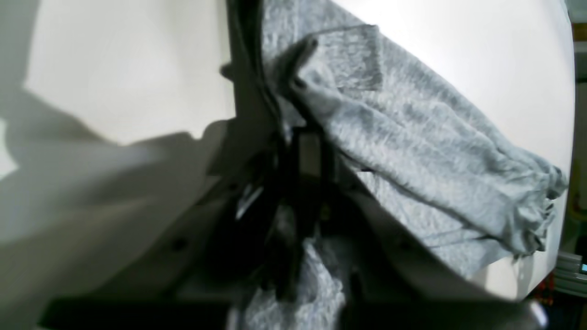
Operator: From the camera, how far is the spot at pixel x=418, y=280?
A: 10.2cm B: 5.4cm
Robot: B
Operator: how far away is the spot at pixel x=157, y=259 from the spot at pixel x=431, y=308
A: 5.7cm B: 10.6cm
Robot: A
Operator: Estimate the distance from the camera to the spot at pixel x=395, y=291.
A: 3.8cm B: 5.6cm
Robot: B
